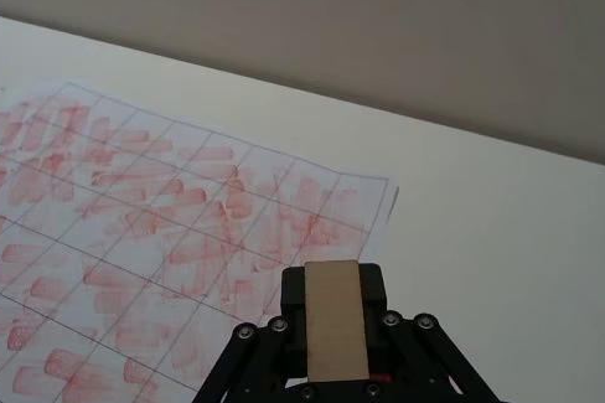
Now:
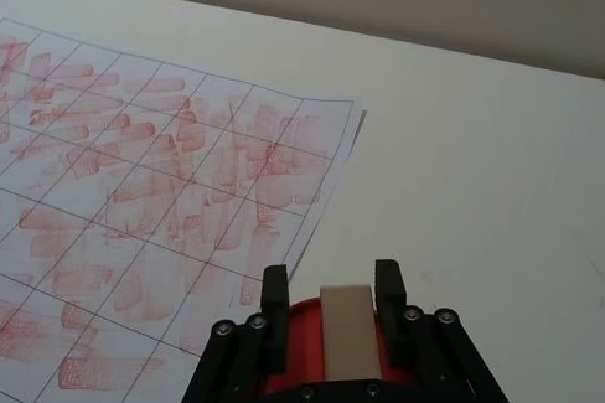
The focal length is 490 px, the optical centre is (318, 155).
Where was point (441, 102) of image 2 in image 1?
[468, 182]
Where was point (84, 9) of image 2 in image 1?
[140, 77]
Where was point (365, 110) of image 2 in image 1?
[397, 188]
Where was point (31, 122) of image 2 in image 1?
[93, 182]
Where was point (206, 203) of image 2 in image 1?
[254, 269]
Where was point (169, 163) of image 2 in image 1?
[219, 228]
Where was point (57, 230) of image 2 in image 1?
[118, 287]
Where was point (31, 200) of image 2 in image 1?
[94, 257]
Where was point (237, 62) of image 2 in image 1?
[280, 135]
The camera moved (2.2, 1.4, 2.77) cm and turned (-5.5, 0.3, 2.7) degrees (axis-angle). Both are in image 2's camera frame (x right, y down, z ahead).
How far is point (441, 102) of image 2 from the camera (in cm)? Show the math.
Match in image 1: (468, 182)
Lens distortion: small
Without the rotation = (468, 182) rotated by (5.5, -0.3, -2.7) degrees = (465, 128)
Parallax in y = 128 - 102 = 26 px
Pixels from centre = 128 - 155 = -27 px
Depth = (focal length * move down - pixels from centre * move ahead) / parallax = (490 * 1.4 - (-27) * 2.77) / 26 = (686 - (-74.79)) / 26 = 760.79 / 26 = 29.3 cm
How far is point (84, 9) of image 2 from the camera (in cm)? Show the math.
Match in image 1: (140, 77)
Lens distortion: small
Without the rotation = (140, 77) rotated by (5.5, -0.3, -2.7) degrees = (129, 36)
Parallax in x = 129 - 84 = 45 px
Pixels from centre = 129 - 318 = -189 px
Depth = (focal length * move right - pixels from centre * move ahead) / parallax = (490 * 2.2 - (-189) * 2.77) / 45 = (1078 - (-523.53)) / 45 = 1601.53 / 45 = 35.6 cm
